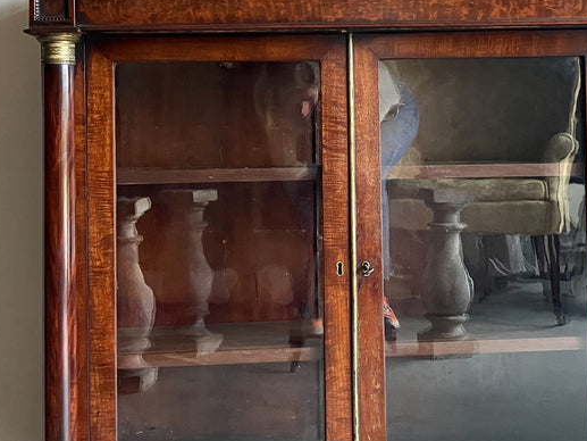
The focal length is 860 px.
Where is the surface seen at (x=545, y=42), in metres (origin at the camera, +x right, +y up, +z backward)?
(0.45, 0.31, -1.47)

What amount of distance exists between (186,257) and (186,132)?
0.74 ft

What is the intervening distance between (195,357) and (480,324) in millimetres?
514

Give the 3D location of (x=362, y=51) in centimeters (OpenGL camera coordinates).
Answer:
(12, 30, -149)

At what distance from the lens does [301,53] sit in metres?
1.49

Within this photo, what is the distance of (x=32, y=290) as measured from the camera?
189 cm

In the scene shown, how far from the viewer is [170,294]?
61.9 inches

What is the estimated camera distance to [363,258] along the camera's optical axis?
153 cm

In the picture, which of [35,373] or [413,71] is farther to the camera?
[35,373]

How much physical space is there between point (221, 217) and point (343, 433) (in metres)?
0.43

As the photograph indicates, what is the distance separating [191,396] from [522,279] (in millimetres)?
628

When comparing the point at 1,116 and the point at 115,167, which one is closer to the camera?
the point at 115,167

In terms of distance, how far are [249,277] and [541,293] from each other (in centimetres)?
52

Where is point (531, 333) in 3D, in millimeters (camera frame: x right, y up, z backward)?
(427, -199, -1549)

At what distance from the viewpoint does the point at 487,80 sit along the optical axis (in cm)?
149

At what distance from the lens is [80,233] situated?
5.01ft

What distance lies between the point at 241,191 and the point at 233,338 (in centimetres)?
26

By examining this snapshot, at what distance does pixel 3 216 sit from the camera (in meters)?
1.87

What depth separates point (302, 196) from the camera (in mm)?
1529

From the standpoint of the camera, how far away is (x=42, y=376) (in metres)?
1.87

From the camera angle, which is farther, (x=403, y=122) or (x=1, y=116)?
(x=1, y=116)
